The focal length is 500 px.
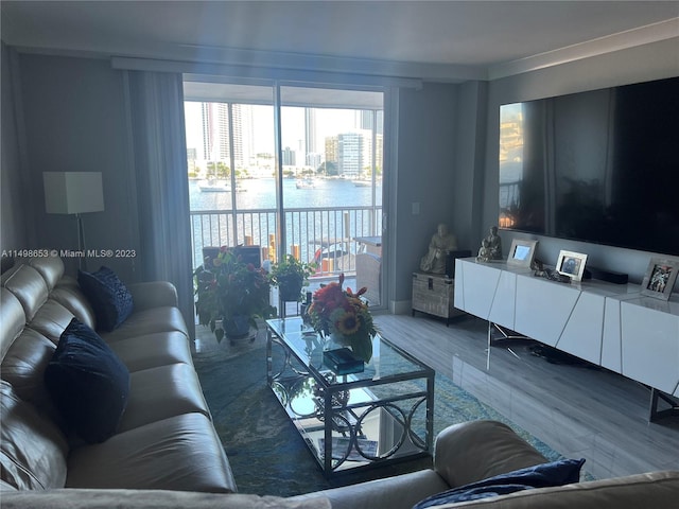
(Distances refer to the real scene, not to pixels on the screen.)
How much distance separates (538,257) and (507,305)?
0.64 metres

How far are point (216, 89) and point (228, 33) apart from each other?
1055mm

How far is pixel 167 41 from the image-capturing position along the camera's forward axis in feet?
11.9

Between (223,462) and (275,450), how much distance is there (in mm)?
893

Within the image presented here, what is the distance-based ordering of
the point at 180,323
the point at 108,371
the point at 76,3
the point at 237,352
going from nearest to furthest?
the point at 108,371, the point at 76,3, the point at 180,323, the point at 237,352

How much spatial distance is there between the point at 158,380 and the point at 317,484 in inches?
34.4

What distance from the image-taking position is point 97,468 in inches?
65.8

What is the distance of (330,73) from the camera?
4242mm

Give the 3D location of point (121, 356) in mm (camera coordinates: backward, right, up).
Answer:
(-2641, -1159, -544)

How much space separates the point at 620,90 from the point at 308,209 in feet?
10.6

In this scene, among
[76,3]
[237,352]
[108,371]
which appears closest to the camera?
[108,371]

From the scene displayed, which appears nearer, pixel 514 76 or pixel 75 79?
pixel 75 79

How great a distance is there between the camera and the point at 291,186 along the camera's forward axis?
15.8 ft

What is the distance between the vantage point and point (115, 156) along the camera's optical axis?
12.6ft

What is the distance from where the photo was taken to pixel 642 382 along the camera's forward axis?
2.82 m

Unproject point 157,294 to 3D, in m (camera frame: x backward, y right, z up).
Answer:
(-3.60, -1.32, -0.29)

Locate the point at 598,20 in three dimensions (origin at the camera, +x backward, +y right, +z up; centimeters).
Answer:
(-304, 159, 143)

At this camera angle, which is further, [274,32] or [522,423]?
[274,32]

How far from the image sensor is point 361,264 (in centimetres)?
539

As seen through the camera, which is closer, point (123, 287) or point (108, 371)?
point (108, 371)

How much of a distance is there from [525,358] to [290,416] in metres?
1.98

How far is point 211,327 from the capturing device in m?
3.95

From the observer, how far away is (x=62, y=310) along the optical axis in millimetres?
2578
